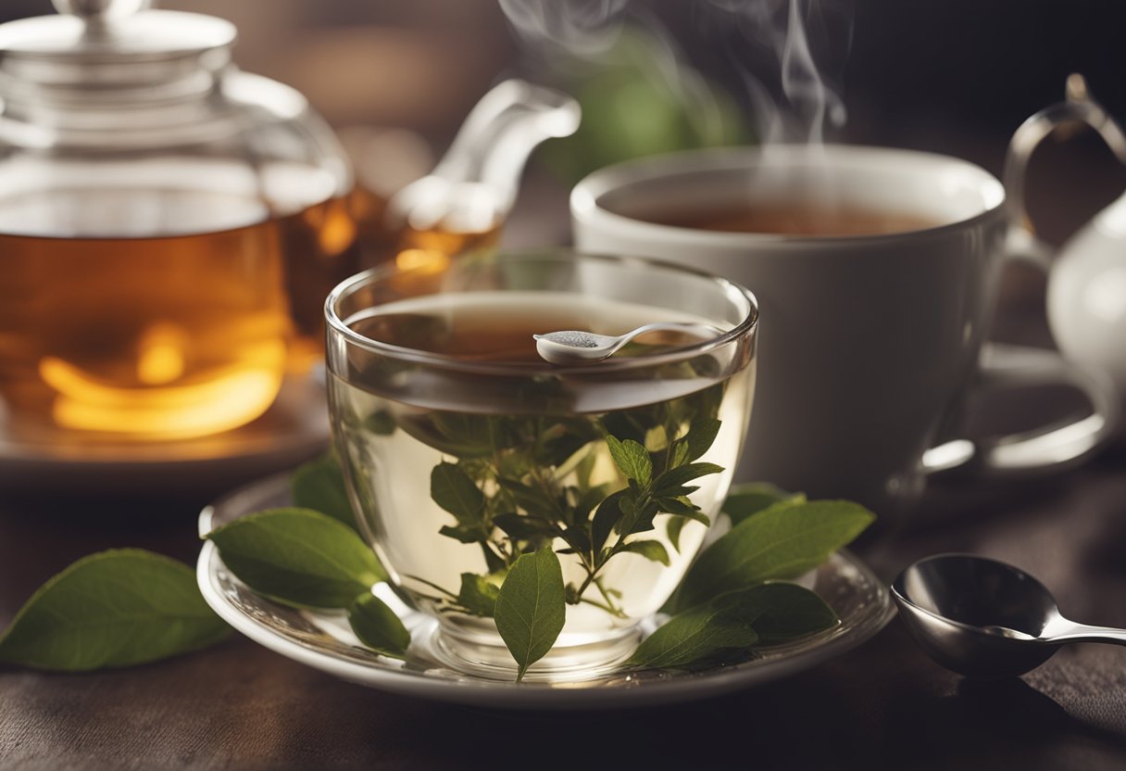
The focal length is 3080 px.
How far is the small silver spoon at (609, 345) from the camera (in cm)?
64.0
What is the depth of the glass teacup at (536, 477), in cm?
63.9
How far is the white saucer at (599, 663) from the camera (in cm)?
62.9
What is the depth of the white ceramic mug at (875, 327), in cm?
71.4
